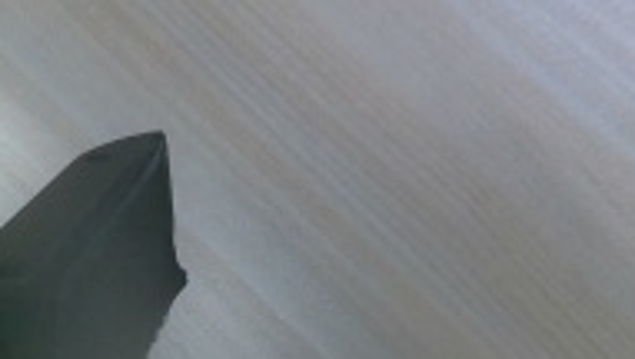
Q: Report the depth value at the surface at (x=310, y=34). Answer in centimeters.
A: 16.5
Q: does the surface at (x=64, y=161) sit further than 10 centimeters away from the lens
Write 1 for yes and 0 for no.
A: 1
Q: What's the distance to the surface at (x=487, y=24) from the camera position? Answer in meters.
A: 0.158
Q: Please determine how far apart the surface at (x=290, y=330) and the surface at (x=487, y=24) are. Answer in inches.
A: 3.4
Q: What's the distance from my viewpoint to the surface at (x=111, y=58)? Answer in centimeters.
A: 17.4
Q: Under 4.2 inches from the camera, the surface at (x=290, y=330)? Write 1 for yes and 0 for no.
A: 0
